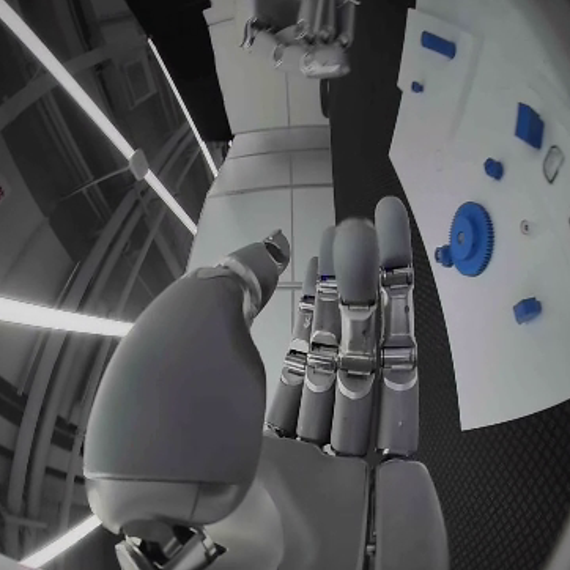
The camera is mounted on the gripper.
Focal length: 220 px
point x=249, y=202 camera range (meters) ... 1.80
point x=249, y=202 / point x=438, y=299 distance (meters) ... 1.76
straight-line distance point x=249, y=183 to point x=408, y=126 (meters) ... 1.84
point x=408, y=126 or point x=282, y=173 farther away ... point x=282, y=173
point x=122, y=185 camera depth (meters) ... 2.31
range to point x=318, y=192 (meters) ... 1.75
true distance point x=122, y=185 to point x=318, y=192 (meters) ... 2.63
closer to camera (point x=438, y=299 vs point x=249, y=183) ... point x=438, y=299
